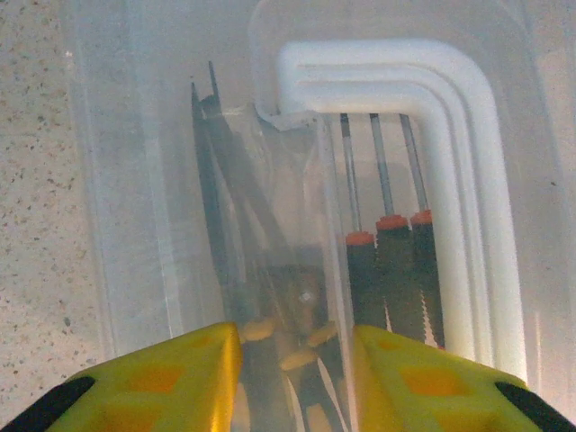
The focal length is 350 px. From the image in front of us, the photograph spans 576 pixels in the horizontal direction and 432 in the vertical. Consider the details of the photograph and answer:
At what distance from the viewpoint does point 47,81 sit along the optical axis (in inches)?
8.20

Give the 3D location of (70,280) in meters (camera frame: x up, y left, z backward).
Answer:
(-0.039, 0.132, -0.211)

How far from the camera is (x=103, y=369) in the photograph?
0.219ft

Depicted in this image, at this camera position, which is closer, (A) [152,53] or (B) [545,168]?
(A) [152,53]

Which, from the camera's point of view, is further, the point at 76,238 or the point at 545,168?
the point at 545,168

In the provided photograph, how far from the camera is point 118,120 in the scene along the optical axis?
21.3cm

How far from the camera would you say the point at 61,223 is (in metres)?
0.210

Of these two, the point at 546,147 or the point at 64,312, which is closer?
the point at 64,312

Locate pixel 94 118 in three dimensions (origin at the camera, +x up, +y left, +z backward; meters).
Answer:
(0.059, 0.117, -0.211)

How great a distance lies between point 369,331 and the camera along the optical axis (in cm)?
8.4

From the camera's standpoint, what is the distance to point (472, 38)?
0.236 meters

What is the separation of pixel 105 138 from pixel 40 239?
7.2 cm

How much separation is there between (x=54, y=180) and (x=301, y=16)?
0.184 metres

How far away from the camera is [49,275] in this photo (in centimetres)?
20.9

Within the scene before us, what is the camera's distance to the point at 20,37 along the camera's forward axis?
0.677ft

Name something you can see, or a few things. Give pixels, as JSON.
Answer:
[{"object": "moulded handle", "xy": [450, 90]}]

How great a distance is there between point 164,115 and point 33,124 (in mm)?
77

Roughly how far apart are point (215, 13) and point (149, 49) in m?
0.047
